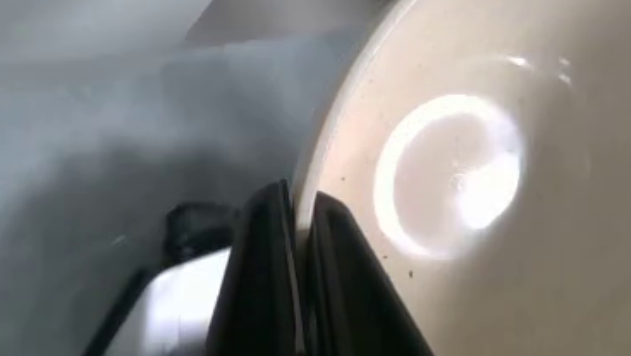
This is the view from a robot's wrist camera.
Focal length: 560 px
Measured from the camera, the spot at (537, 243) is 7.0 in away.
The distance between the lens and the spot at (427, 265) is 6.5 in.
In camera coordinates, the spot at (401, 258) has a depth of 6.4 in.
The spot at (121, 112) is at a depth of 27.7 in.
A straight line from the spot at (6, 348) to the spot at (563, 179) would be 26.3 in long.
